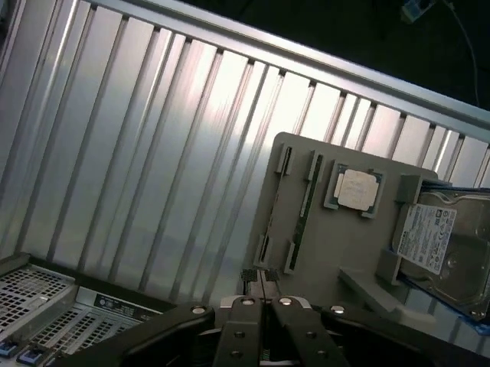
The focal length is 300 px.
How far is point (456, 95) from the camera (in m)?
1.171
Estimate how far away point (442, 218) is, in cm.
28.7
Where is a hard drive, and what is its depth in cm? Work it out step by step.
Location: (442, 245)
Opposite edges: (441, 187), (441, 300)
Span in pixels = 300 - 187 = 113 px
Real span ~ 11.1 cm
Distance = focal length * real span / span in pixels = 300 * 11.1 / 113 = 29.5 cm
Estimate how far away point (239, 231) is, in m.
0.368
